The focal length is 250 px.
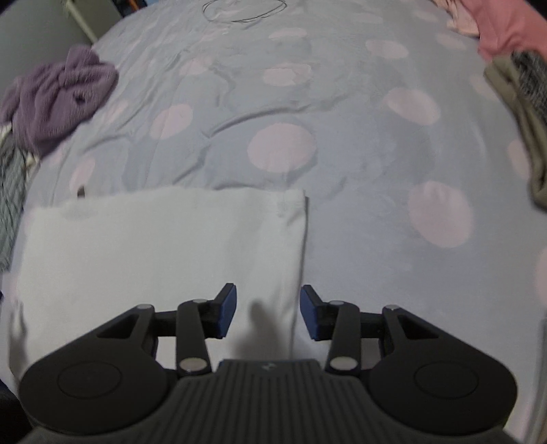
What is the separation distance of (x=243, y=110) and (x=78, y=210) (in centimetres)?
27.6

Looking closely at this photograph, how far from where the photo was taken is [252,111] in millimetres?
300

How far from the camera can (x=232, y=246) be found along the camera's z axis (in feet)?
0.76

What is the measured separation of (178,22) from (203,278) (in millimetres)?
813

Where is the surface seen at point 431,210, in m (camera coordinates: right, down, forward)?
(0.155, -0.019, 0.206)

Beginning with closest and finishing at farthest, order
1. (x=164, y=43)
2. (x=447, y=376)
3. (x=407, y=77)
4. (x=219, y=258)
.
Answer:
1. (x=447, y=376)
2. (x=219, y=258)
3. (x=407, y=77)
4. (x=164, y=43)

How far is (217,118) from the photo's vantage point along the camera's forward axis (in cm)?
30.8

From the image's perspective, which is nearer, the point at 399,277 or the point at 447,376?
the point at 447,376

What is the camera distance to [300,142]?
0.27m

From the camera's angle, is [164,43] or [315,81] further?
[164,43]

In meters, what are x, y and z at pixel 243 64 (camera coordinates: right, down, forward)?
(-0.040, -0.274, 0.357)

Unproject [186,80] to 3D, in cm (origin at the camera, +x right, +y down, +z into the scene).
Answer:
(-14.1, -25.9, 37.1)

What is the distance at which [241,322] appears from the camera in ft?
0.66

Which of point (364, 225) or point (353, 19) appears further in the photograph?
point (353, 19)

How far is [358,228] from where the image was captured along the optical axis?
0.21 metres

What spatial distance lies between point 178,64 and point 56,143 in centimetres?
33.6

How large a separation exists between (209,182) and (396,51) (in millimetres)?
381

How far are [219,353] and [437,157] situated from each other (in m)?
0.29

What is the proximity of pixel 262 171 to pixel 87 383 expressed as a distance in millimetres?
241

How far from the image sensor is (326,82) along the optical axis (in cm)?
30.1

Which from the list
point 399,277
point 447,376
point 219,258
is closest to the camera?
point 447,376

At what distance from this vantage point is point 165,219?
256mm

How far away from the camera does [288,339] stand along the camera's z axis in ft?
0.62
